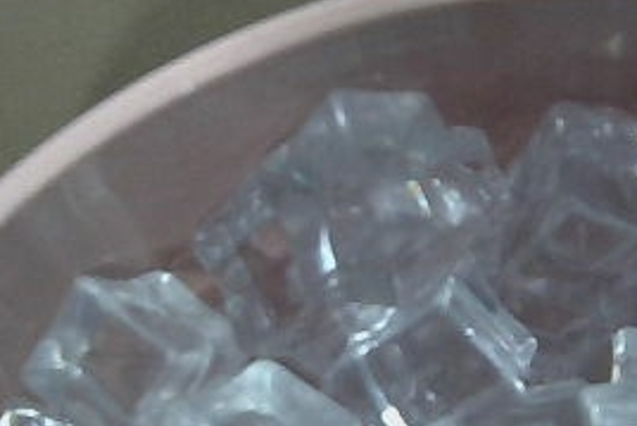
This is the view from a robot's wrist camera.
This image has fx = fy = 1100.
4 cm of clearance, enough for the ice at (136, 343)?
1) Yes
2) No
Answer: 1
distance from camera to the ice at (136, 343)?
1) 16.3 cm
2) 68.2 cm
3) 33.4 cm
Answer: 1
